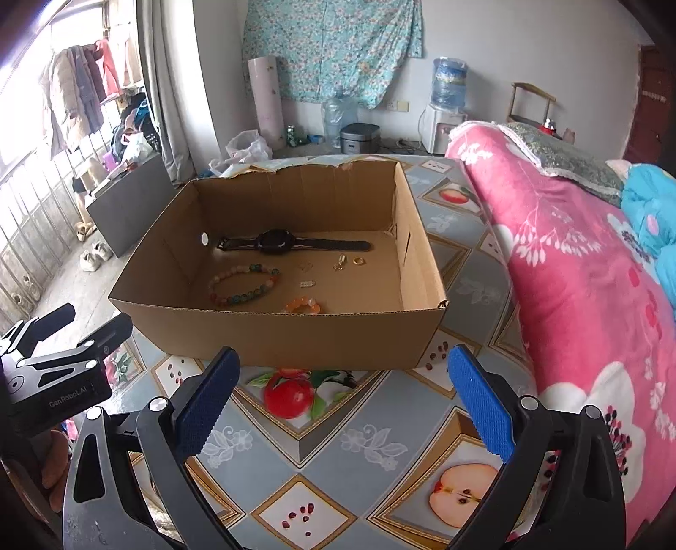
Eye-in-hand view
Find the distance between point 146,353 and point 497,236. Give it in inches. 22.7 in
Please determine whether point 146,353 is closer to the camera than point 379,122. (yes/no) yes
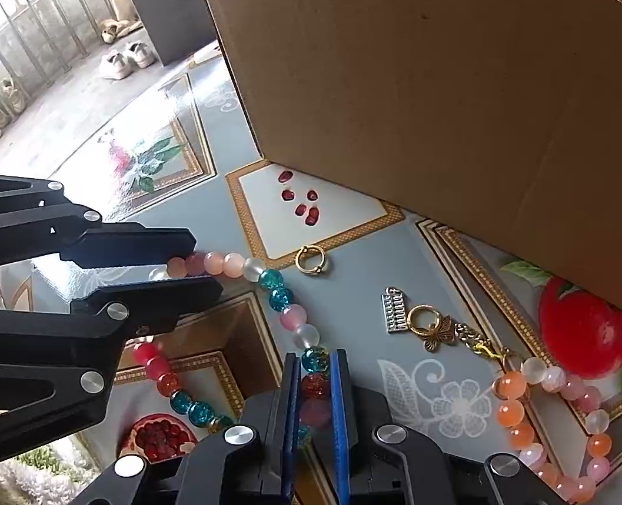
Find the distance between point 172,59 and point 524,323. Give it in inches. 61.0 in
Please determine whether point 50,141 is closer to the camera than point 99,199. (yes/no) no
